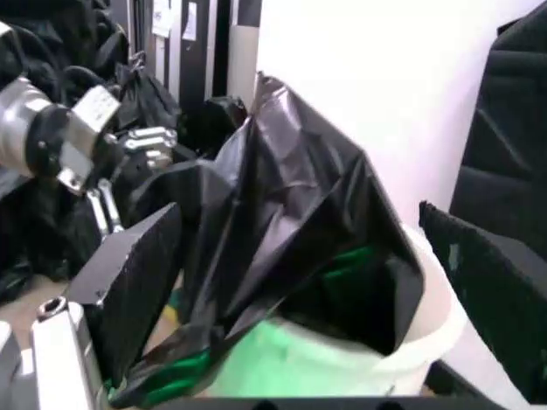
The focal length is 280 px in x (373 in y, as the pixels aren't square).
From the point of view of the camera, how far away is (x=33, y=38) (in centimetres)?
65.3

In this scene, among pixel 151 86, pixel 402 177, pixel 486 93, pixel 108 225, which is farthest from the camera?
pixel 151 86

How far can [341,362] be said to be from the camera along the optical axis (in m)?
0.180

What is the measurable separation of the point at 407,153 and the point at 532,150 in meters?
0.185

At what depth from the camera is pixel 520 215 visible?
0.399 meters

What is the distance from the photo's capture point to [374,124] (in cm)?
58.9

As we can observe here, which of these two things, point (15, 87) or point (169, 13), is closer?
point (15, 87)

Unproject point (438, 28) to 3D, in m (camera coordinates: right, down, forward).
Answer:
(0.282, -0.226, 0.487)

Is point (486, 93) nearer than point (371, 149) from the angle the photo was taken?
Yes

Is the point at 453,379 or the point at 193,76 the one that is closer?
the point at 453,379

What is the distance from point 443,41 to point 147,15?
41.79 inches

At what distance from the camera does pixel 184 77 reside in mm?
1178

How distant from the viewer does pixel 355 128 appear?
62.3 cm

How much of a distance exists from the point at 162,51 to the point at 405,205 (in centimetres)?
99.2

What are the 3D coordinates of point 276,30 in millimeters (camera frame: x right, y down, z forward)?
(8, -361, 784)

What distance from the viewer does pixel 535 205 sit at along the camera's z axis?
0.387 m

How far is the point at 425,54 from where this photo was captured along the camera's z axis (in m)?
0.505

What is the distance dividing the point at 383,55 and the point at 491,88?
8.18 inches

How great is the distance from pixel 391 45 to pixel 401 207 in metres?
0.236

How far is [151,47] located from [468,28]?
1060mm

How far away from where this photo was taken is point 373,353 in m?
0.181

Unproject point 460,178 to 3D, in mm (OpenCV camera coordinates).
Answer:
(293, -31, 447)

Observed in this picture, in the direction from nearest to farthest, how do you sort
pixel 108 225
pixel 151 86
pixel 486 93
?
pixel 108 225
pixel 486 93
pixel 151 86
